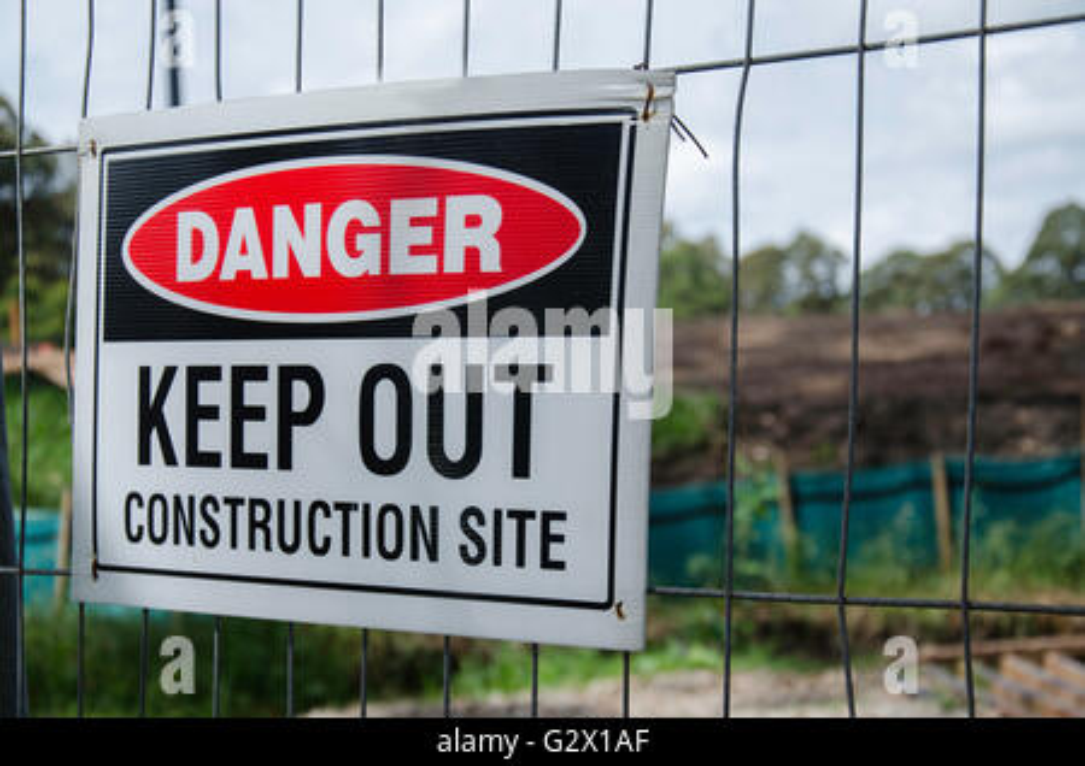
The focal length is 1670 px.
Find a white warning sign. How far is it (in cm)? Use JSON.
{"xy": [377, 357], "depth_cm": 137.3}
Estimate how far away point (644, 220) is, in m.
1.311
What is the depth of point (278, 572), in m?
1.393
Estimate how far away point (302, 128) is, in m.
1.408
